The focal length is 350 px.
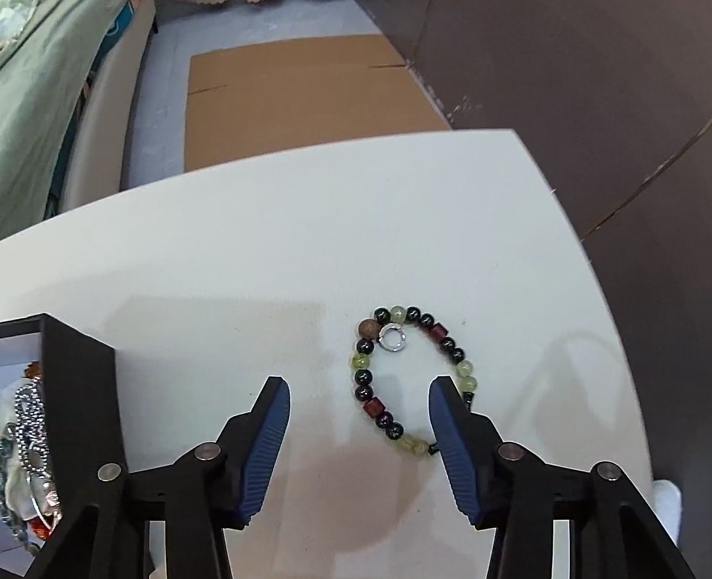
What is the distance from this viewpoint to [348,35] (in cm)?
98.4

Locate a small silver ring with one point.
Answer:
(392, 338)

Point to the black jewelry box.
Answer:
(24, 444)

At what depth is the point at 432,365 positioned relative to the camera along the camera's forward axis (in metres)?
0.159

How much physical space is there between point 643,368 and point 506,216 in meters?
0.500

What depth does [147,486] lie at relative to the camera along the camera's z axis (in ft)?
0.204

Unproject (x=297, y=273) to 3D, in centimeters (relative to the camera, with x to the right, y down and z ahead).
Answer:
(-2.8, -0.8, 16.8)

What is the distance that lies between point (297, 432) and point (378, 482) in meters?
0.042

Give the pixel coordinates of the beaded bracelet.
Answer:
(414, 377)

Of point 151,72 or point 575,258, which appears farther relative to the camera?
point 151,72

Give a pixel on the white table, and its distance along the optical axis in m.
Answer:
(241, 241), 0.170 m

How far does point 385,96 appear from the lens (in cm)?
86.1

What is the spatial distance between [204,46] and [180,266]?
119.7 cm

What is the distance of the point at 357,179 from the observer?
0.628 ft

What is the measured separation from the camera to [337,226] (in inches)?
7.06

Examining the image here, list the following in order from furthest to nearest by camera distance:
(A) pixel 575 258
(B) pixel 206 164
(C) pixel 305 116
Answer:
(C) pixel 305 116, (B) pixel 206 164, (A) pixel 575 258

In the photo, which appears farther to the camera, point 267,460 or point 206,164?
point 206,164

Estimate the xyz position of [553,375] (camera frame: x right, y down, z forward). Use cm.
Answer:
(10.7, 4.6, 16.2)

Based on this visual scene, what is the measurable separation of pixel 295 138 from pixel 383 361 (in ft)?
2.438

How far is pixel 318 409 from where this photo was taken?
14.7cm

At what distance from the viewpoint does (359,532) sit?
5.02 inches
